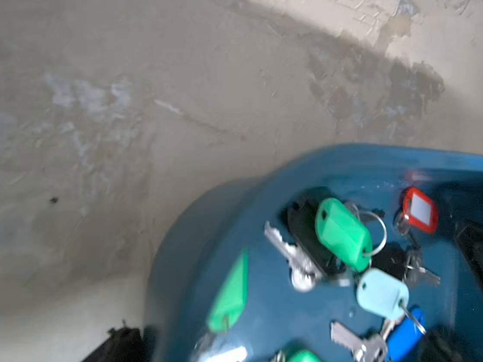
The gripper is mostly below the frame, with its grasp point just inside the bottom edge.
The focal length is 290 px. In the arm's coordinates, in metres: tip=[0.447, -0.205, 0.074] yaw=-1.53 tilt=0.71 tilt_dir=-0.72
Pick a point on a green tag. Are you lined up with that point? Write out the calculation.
Green tag: at (238, 284)
Where the gripper would land if lowered straight down: (235, 301)
Gap right in the image ≈ 0.001 m
Gap up in the image ≈ 0.006 m
Image right, in the arm's axes = (cos(yaw), sin(yaw)) = (cos(-1.53), sin(-1.53)) = (0.041, -0.999)
Image up, in the arm's axes = (-sin(yaw), cos(yaw)) = (0.999, 0.041)
Move = gap right · image right + gap up · image up = 0.001 · (0.041, -0.999) + 0.006 · (0.999, 0.041) = (0.006, -0.001) m
Goal = tip + move = (0.447, -0.205) + (0.006, -0.001) = (0.453, -0.206) m
Length of the move = √(0.006² + (-0.001)²) = 0.006 m
Lined up (within 0.02 m)? 0.006 < 0.02, so yes
